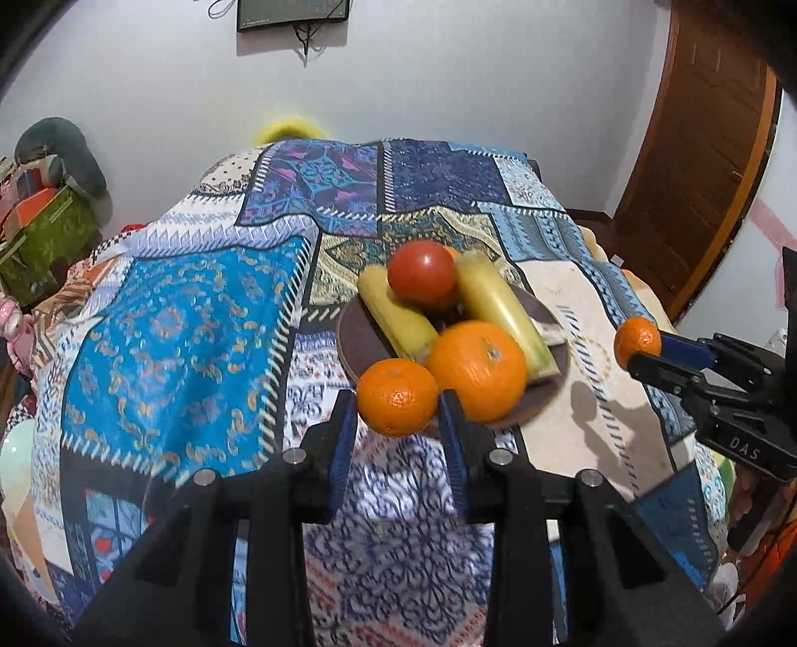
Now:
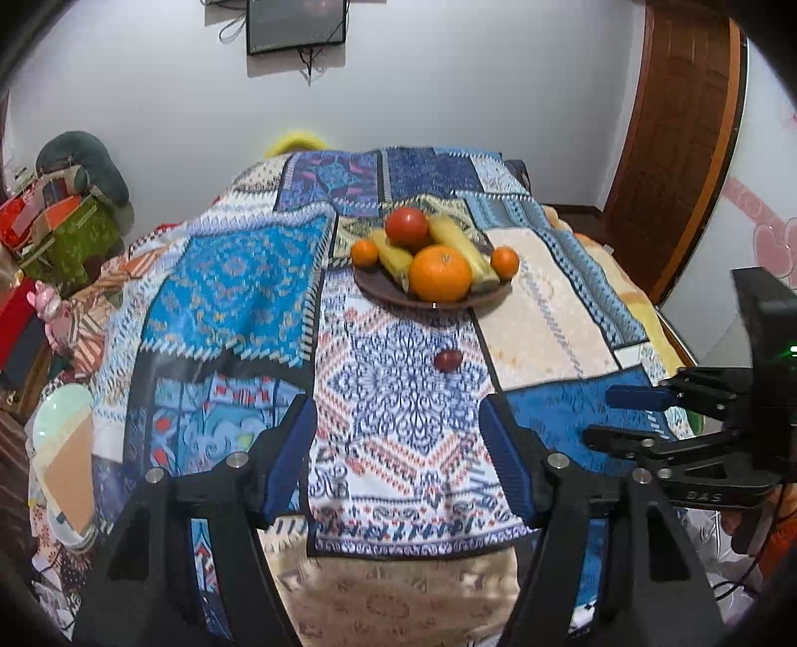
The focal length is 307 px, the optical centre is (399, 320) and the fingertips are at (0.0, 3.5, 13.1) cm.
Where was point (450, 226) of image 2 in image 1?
[487, 274]
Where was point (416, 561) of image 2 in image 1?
out of view
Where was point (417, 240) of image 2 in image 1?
[439, 298]
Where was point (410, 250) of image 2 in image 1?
[426, 315]
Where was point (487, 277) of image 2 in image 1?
[546, 371]
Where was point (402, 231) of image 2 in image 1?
[417, 282]
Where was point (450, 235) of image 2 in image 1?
[489, 292]
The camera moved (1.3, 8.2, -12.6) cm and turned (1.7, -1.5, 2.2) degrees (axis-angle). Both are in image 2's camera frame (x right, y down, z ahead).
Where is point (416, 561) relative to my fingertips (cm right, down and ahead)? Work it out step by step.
In image 1: out of view, so can't triangulate
Depth ≈ 15.5 cm
Right of the camera ≈ 1.1 cm
Down from the camera ≈ 15.7 cm
Offset = (right, down, depth) - fingertips = (1.1, 15.7, 15.5) - (0.0, 3.5, 13.1) = (1.1, 12.2, 2.4) cm
Between the fingers? no
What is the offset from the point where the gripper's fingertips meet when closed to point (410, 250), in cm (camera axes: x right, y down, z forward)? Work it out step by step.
In image 1: (426, 315)
Lens distortion: small
Without the rotation = (426, 315) rotated by (-1.7, 1.5, -2.2) degrees = (434, 323)
Parallax in y = 323 - 250 = 73 px
Pixels from centre = 323 - 320 = 3 px
Depth = (focal length * move down - pixels from centre * move ahead) / parallax = (307 * 8.2 - 3 * (-12.6)) / 73 = (2517.4 - (-37.8)) / 73 = 2555.2 / 73 = 35.0 cm
Right of the camera ≈ 1.3 cm
Down from the camera ≈ -8.2 cm
Offset = (right, down, depth) - fingertips = (1.3, -8.2, 35.0) - (0.0, 3.5, 13.1) = (1.3, -11.7, 21.9) cm
Between the fingers? no
